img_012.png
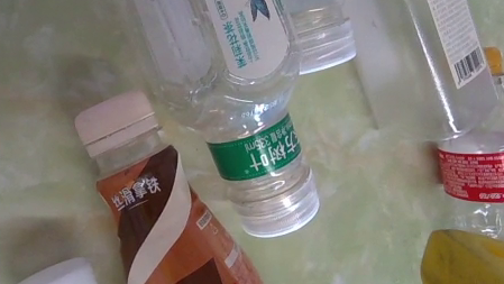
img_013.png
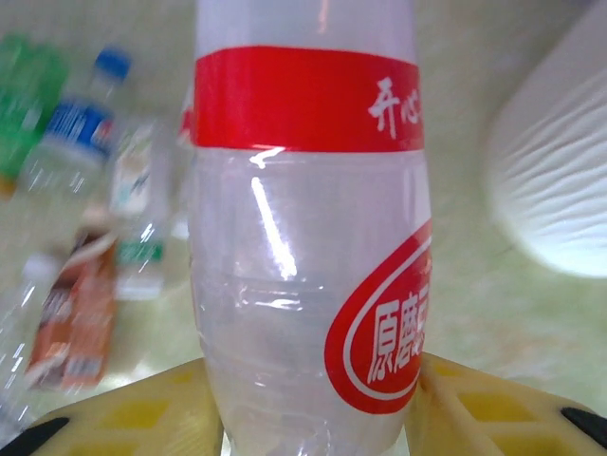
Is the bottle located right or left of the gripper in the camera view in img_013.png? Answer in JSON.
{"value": "left"}
